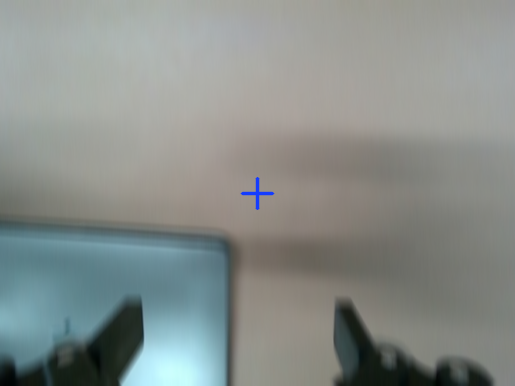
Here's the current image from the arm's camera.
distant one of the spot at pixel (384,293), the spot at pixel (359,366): spot at pixel (384,293)
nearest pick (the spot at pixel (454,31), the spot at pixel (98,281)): spot at pixel (454,31)
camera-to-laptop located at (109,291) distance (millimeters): 291
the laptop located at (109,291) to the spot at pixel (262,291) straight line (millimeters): 136
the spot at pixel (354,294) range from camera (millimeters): 285
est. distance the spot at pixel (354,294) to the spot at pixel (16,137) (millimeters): 312
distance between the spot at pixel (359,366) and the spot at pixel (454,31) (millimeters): 231
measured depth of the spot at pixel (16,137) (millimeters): 266
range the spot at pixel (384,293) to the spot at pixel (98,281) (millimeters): 251
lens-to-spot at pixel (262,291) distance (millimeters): 290
